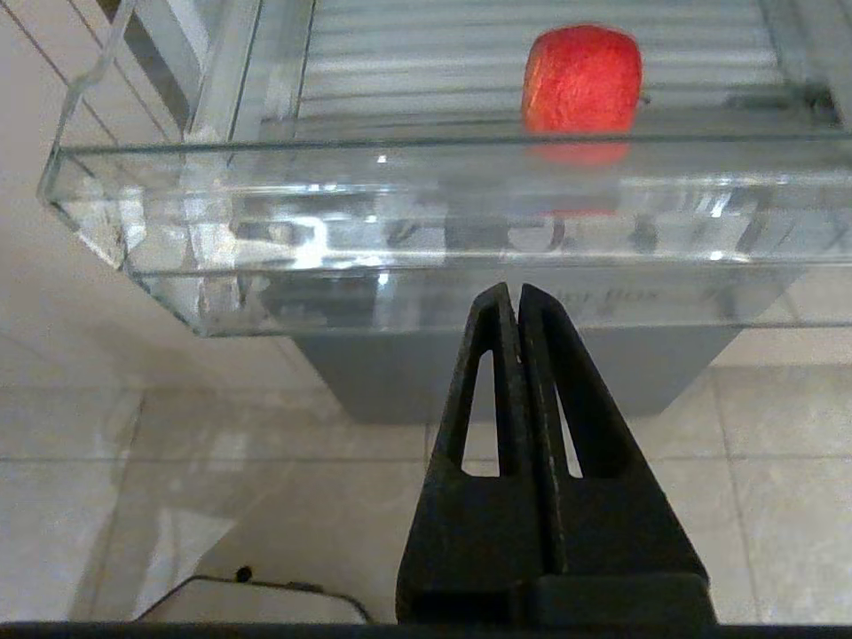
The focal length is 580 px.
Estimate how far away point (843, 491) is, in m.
1.08
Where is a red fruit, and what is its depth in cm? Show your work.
Pixel: (585, 59)
Edges: (526, 77), (641, 79)
Size in the image = √((641 − 526)² + (79 − 77)²) = 115 px
Physical size ≈ 6.7 cm
Distance = focal length × physical size / size in the image = 580 × 6.7 / 115 = 33.8 cm
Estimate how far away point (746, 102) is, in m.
0.45
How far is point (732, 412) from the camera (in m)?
1.14
